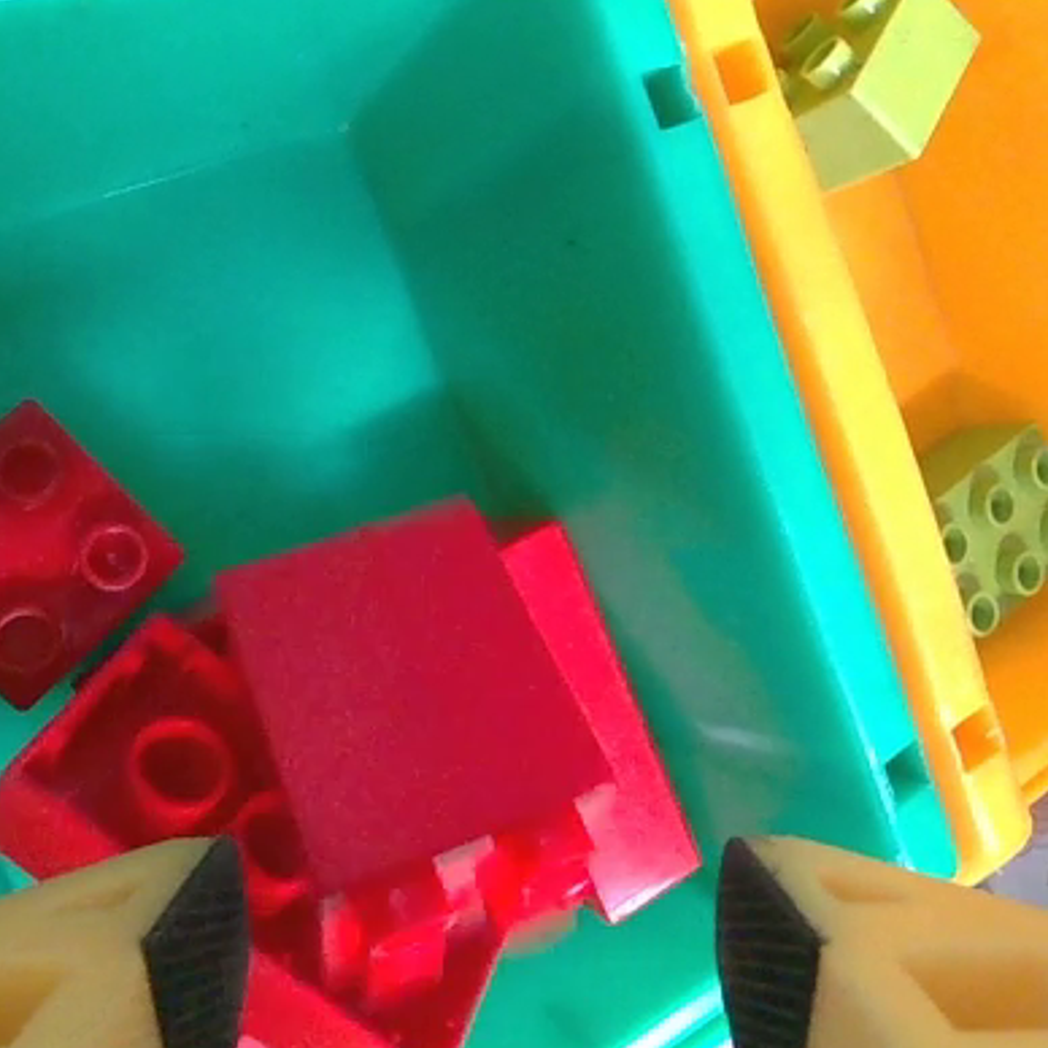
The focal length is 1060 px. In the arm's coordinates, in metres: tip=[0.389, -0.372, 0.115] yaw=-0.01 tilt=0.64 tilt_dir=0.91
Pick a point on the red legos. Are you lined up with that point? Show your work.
Red legos: at (374, 744)
Going straight down, the gripper lands at: (410, 836)
Offset right in the picture: about -0.003 m
Offset up in the picture: about 0.009 m
Picture right, in the arm's axes = (cos(yaw), sin(yaw)) = (cos(-0.01), sin(-0.01)) = (1.000, -0.010)
Picture up, in the arm's axes = (-sin(yaw), cos(yaw)) = (0.010, 1.000)
Move = offset right * picture right + offset up * picture up = -0.003 * (1.000, -0.010) + 0.009 * (0.010, 1.000) = (-0.003, 0.009) m
Goal = tip + move = (0.389, -0.372) + (-0.003, 0.009) = (0.386, -0.363) m
Distance to move = sqrt((-0.003)^2 + 0.009^2) = 0.009 m
Lined up (within 0.02 m)? 0.009 < 0.02, so yes
